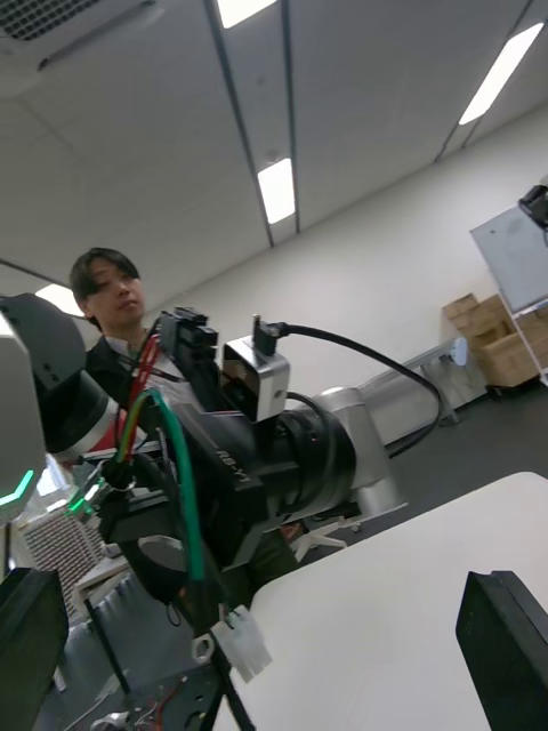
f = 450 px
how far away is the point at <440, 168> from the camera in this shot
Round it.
roughly 5.35 m
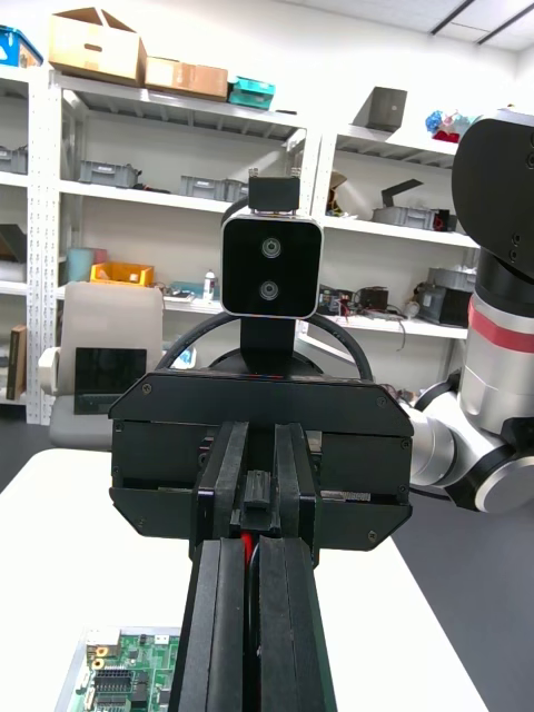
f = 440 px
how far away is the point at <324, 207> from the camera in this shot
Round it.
roughly 2.43 m
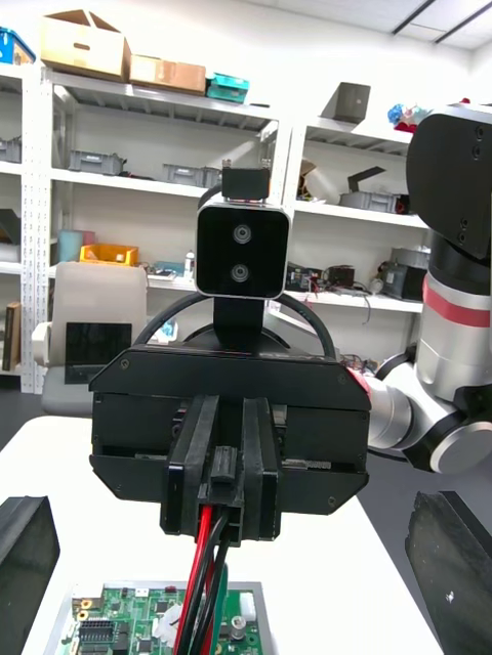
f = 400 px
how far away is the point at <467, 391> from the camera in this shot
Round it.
roughly 0.35 m
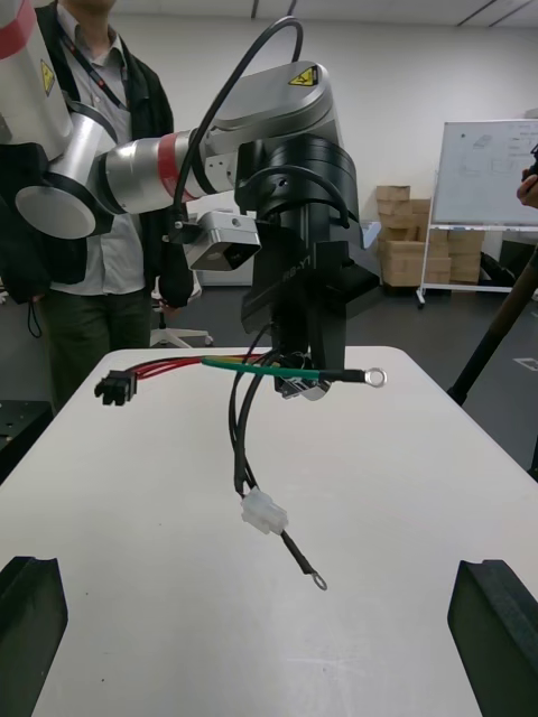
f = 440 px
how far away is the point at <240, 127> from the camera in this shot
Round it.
roughly 0.33 m
